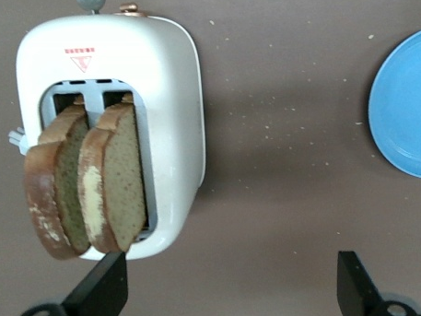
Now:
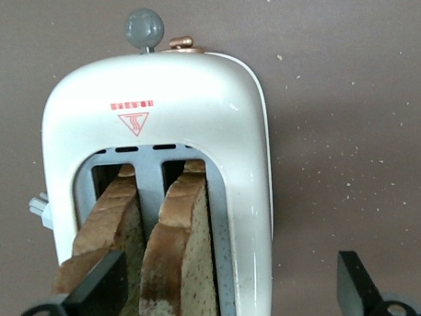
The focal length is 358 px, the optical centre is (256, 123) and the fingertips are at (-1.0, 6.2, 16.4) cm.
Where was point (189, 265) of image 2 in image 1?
[113, 152]
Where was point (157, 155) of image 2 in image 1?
[99, 87]
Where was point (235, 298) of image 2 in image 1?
[154, 188]
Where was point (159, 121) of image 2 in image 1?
[99, 62]
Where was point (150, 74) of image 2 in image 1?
[93, 29]
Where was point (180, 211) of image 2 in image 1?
[109, 120]
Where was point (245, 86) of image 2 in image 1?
[164, 40]
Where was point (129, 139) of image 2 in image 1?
[79, 75]
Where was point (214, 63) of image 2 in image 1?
[140, 23]
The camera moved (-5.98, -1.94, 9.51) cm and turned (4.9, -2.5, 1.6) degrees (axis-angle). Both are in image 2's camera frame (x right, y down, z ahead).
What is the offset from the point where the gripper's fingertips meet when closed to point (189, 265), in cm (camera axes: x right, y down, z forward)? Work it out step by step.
Same point in image 1: (113, 152)
Lens distortion: small
With the camera's turn undone = (113, 152) rotated by (-4.9, 2.5, -1.6) degrees = (131, 186)
Parallax in y = 186 - 265 = -79 px
Pixels from centre = 186 - 123 = 63 px
Depth = (focal length × move down - pixels from centre × move ahead) / parallax = (358 × (-1.94) - 63 × 9.51) / (-79) = (-694.52 - 599.13) / (-79) = -1293.65 / (-79) = 16.4 cm
Right of the camera = (x - centre x) × depth / focal length = (189 - 256) × 16.4 / 358 = -3.1 cm
Down from the camera = (y - centre y) × depth / focal length = (265 - 123) × 16.4 / 358 = 6.5 cm
Offset = (right, down, depth) - fingertips = (-3.1, 6.5, 16.4) - (-1.0, 6.2, 16.4) = (-2.1, 0.3, 0.0) cm
Would the fingertips close on that exact spot? maybe
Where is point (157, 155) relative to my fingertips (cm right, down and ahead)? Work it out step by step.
Same point in image 1: (99, 87)
Lens distortion: small
With the camera's turn undone = (99, 87) rotated by (-4.9, 2.5, -1.6) degrees = (117, 122)
Parallax in x = 117 - 157 = -40 px
Pixels from centre = 117 - 256 = -139 px
Depth = (focal length × move right - pixels from centre × move ahead) / parallax = (358 × (-5.98) - (-139) × 9.51) / (-40) = (-2140.84 - (-1321.89)) / (-40) = -818.95 / (-40) = 20.5 cm
Right of the camera = (x - centre x) × depth / focal length = (157 - 256) × 20.5 / 358 = -5.7 cm
Down from the camera = (y - centre y) × depth / focal length = (155 - 123) × 20.5 / 358 = 1.8 cm
Offset = (right, down, depth) - fingertips = (-5.7, 1.8, 20.5) - (-1.0, 6.2, 16.4) = (-4.7, -4.4, 4.1) cm
Would the fingertips close on that exact spot? no
